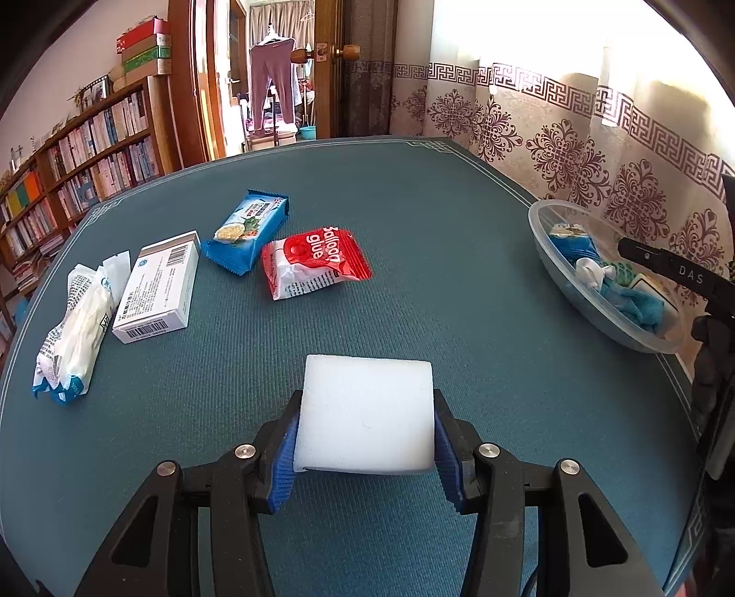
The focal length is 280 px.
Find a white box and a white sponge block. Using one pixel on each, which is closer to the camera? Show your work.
White box: at (156, 297), depth ≈ 16.1 cm
White sponge block: at (366, 417), depth ≈ 9.7 cm
Compare the depths: 9.7 < 16.1
Answer: white sponge block
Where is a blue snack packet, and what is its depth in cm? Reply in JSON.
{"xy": [251, 227], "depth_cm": 21.3}
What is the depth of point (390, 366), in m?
0.110
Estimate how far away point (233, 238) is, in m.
0.201
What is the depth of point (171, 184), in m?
0.340
